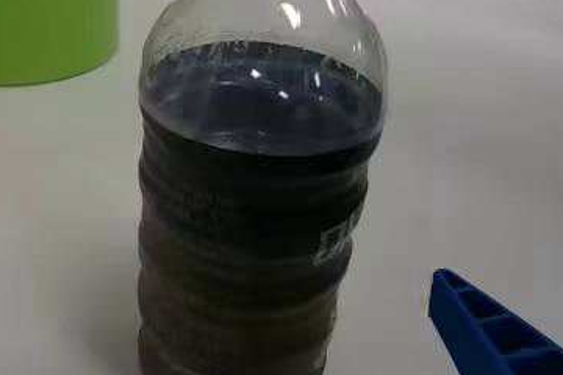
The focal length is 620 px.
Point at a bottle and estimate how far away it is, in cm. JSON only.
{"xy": [263, 108], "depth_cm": 14.4}
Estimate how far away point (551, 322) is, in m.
0.261
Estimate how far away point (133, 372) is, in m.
0.228
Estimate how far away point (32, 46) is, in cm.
40.6
